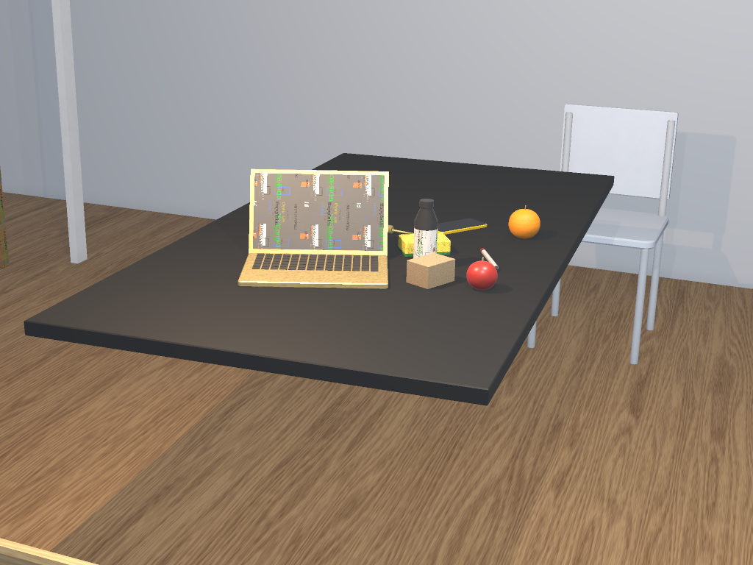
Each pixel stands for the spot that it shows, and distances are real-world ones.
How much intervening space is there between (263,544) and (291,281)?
0.85 meters

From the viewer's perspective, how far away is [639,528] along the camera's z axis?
2805 mm

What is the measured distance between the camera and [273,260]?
7.543ft

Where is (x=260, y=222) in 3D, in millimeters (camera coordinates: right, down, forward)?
(-254, -131, 2359)

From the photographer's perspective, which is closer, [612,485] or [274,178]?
[274,178]

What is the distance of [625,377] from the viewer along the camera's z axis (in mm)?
3756

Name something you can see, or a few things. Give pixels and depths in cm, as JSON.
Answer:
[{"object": "bottle", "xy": [425, 229], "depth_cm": 226.7}, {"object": "box", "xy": [430, 271], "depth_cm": 216.7}]

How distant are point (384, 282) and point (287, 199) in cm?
33.5

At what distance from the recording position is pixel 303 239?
2.36m

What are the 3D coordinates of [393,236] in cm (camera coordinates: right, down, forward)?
(3.9, -10.9, 254.6)

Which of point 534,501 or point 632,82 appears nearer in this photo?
point 534,501

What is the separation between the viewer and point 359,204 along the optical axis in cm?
236.3

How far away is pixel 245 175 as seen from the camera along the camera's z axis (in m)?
5.54

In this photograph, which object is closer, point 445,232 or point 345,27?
point 445,232

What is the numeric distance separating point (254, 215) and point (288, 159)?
3097mm

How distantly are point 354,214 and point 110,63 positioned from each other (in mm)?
3694

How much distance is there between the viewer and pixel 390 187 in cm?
303.2

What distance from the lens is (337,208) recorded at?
2.36 m
